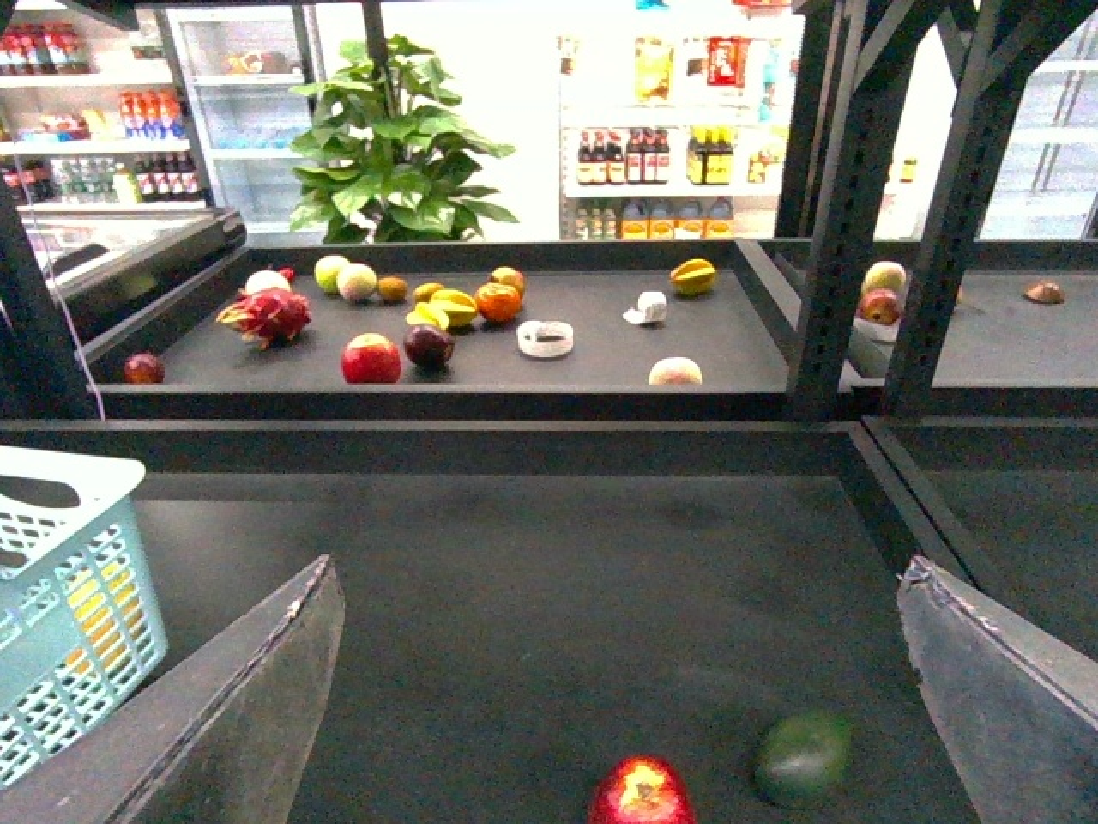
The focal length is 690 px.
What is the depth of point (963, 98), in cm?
71.3
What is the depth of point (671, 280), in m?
1.422
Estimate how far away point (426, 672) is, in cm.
62.6
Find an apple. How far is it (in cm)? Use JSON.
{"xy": [640, 792], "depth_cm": 44.9}
